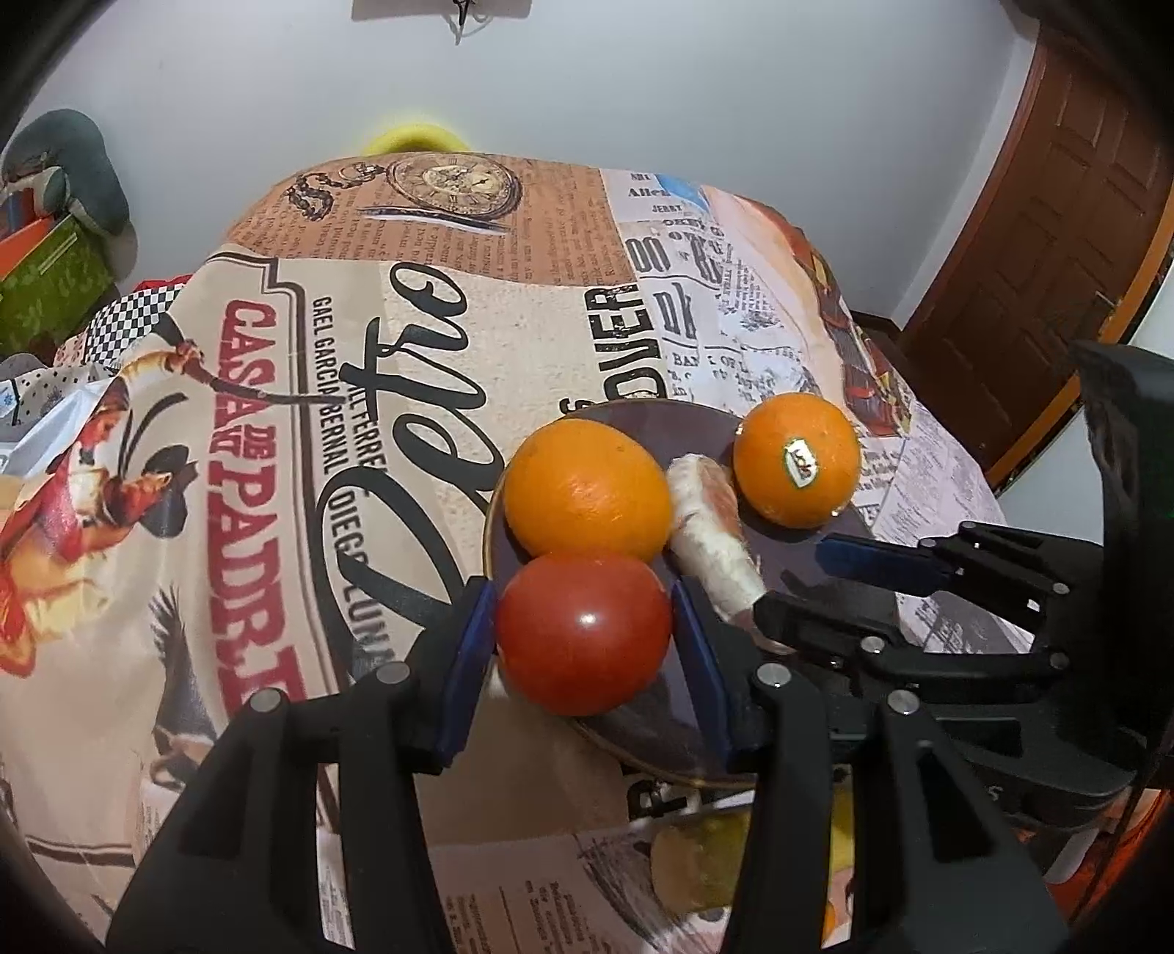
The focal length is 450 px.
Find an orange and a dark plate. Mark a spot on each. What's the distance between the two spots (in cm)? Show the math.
Orange: at (580, 488), depth ≈ 14.5 cm
Dark plate: at (654, 733), depth ≈ 12.8 cm
Gap across the image ≈ 8.3 cm
Depth gap = 14.5 - 12.8 = 1.7 cm
Distance = sqrt(gap across the image^2 + depth gap^2) = sqrt(8.3^2 + 1.7^2) = 8.5 cm
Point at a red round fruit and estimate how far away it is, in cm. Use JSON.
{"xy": [585, 624], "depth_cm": 10.0}
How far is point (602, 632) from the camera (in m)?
0.099
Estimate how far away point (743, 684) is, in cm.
7.5
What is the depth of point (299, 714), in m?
0.062
